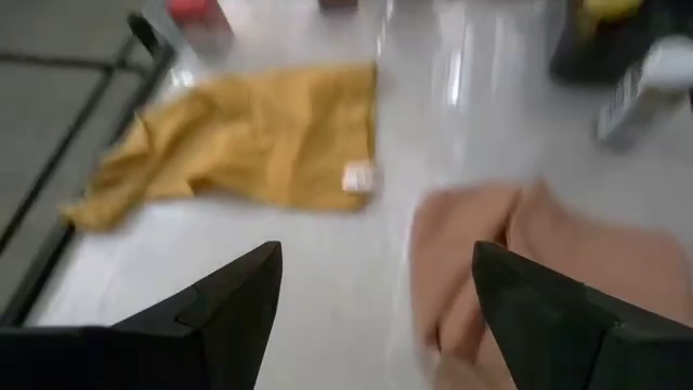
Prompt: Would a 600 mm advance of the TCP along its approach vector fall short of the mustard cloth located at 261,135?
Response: No

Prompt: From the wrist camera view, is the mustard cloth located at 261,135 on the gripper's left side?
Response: Yes

